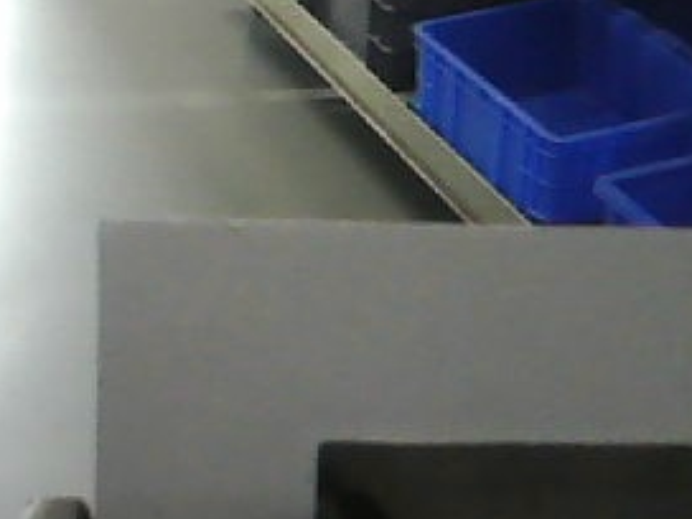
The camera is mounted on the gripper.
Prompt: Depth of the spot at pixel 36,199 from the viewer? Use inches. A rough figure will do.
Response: 83

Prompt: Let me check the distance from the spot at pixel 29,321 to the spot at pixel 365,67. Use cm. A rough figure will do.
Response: 81

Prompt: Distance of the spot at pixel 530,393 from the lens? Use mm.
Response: 121

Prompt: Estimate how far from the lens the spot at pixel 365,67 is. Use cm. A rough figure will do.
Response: 227

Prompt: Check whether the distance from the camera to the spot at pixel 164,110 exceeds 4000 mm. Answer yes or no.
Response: No

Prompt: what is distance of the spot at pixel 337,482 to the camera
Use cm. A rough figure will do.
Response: 12

